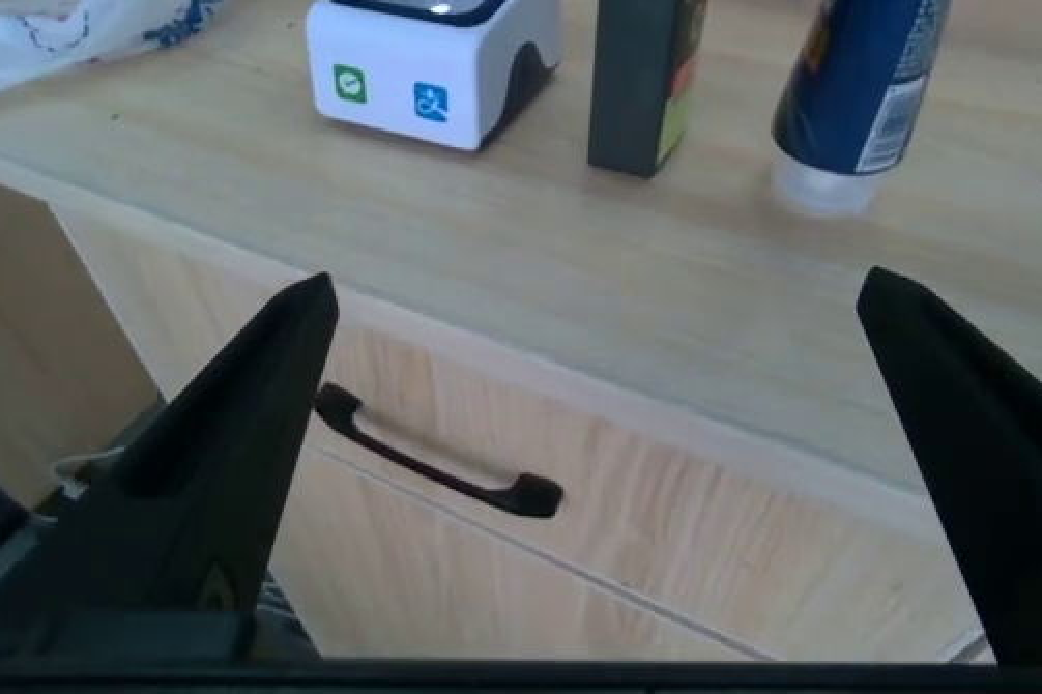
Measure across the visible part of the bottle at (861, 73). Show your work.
Real size ≈ 4.8 cm
Edge pixels: (802, 53), (925, 95)
Size in pixels = sqrt((925 - 802)^2 + (95 - 53)^2) = 130 px
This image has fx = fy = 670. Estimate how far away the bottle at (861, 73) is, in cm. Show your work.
Depth = focal length * real size / size in pixels = 670 * 4.8 / 130 = 24.7 cm
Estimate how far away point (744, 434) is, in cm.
21.6
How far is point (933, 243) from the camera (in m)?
0.286
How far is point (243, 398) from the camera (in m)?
0.088
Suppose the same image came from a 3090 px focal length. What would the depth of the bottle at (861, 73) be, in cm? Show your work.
Depth = focal length * real size / size in pixels = 3090 * 4.8 / 130 = 114.1 cm
